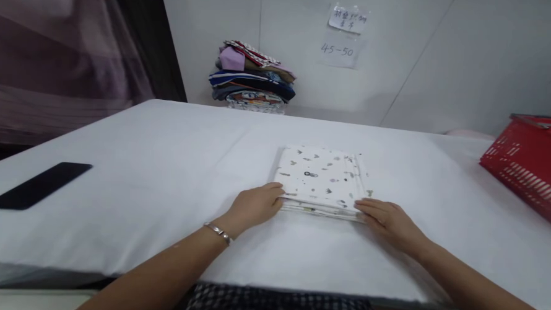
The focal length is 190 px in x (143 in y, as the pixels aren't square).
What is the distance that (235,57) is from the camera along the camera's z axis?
974 millimetres

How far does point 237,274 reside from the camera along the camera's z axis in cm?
32.0

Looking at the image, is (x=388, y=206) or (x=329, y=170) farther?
(x=329, y=170)

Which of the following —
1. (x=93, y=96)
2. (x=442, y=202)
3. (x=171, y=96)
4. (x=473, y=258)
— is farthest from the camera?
(x=171, y=96)

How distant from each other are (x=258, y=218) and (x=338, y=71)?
4.434 ft

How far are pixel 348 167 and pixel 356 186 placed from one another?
0.277 ft

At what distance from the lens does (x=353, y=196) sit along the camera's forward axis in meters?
0.435

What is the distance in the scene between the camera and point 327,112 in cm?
148.4

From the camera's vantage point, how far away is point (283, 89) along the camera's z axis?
1068 millimetres

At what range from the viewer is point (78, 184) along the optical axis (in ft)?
1.551

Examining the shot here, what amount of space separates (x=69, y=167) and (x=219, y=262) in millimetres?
485

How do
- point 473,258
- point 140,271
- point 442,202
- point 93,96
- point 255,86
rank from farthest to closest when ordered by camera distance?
point 93,96
point 255,86
point 442,202
point 473,258
point 140,271

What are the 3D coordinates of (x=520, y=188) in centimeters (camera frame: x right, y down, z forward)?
(74.1, 13.5, 51.1)

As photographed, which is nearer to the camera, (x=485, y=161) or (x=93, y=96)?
(x=485, y=161)

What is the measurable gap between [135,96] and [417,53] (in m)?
1.942

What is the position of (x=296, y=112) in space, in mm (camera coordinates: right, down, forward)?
(173, -443, 1493)

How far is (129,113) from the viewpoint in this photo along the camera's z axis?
82.0 cm

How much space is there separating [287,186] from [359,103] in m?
1.302

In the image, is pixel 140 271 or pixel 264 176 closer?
pixel 140 271

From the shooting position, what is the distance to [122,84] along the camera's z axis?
4.473 feet

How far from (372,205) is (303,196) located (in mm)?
146

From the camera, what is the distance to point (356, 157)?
1.836 feet

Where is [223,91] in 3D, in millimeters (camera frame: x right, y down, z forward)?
(-278, -460, 1087)
